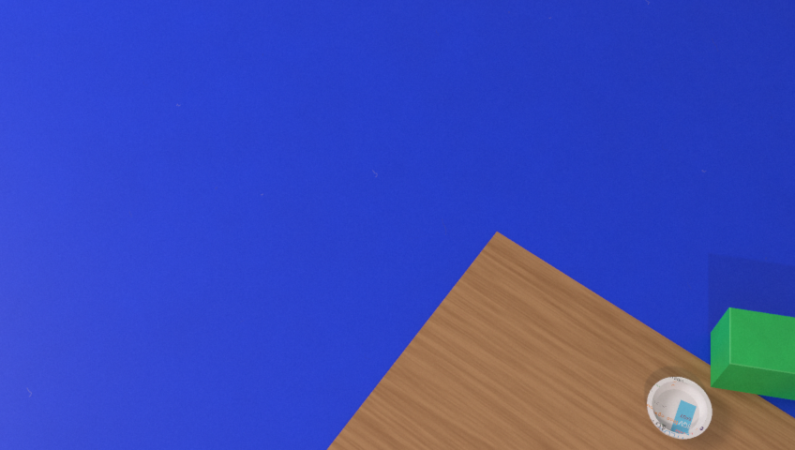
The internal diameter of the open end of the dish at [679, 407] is 45 mm.
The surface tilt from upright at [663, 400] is 89°.
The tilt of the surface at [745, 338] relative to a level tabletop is 0°.
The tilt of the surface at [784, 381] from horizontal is 90°.
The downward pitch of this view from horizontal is 60°.
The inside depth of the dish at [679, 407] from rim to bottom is 7 mm.
